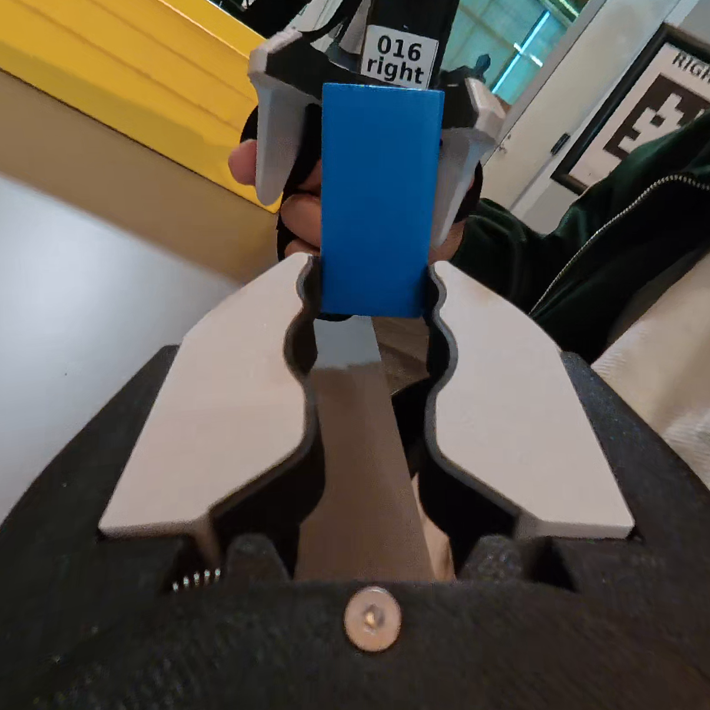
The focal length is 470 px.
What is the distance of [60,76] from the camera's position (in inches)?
12.95

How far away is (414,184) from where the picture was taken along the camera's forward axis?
0.118 metres

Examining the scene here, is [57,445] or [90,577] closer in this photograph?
[90,577]

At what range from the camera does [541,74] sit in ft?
11.311

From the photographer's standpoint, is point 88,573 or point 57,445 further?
point 57,445

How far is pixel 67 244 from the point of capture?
0.236m

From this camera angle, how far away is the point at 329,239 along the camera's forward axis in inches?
4.97

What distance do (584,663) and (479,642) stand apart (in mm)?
10

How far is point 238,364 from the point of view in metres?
0.091

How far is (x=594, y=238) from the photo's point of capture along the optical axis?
310mm

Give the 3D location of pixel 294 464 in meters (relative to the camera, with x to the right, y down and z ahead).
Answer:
(-0.009, 0.016, 0.074)

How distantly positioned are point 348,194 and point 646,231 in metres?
0.259

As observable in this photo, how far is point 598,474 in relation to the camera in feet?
0.229

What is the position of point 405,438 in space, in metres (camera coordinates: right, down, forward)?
(0.041, 0.062, 0.375)

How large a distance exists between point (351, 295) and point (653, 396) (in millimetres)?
194

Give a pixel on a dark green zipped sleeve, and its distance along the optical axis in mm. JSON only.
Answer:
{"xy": [611, 232], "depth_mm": 302}
